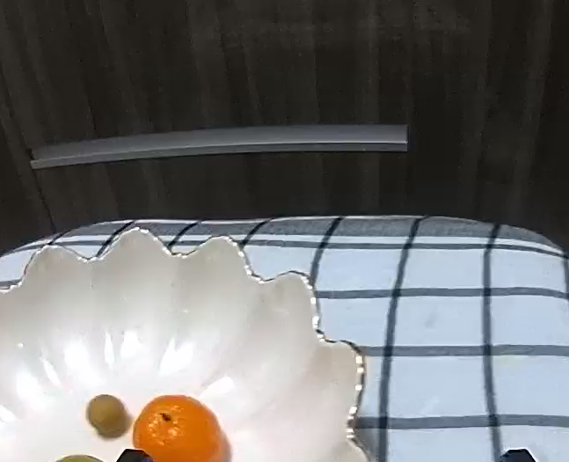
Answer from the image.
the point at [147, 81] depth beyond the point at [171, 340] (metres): 0.381
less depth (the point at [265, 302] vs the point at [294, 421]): point at [294, 421]
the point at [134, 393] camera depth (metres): 0.310
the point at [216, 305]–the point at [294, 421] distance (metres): 0.091
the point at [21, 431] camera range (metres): 0.290
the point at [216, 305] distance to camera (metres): 0.322
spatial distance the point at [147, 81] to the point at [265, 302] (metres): 0.511
